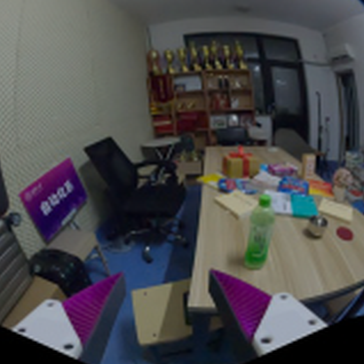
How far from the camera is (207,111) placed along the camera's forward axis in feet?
9.410

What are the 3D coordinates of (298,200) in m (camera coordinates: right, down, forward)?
(0.536, 0.073, 0.798)

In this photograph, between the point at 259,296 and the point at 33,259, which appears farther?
the point at 33,259

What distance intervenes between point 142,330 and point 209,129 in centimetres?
278.4

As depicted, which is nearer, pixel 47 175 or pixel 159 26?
pixel 47 175

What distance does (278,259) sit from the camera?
0.520 metres

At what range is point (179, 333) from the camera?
1.983ft

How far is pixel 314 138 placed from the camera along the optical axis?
2.868 meters

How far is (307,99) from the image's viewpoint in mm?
2661

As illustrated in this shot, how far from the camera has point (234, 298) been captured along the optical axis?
0.098 meters

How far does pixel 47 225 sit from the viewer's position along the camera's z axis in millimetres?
1118

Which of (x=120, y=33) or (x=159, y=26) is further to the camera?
(x=159, y=26)

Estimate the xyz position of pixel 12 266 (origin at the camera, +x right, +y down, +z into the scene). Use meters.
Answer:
(-0.742, 0.363, 0.574)

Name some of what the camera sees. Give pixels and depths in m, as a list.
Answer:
- long wooden table (287,250): 0.551 m

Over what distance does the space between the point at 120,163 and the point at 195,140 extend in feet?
5.535

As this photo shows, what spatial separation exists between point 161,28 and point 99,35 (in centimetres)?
152.7

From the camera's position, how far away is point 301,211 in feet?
2.361

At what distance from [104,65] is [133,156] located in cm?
124.0
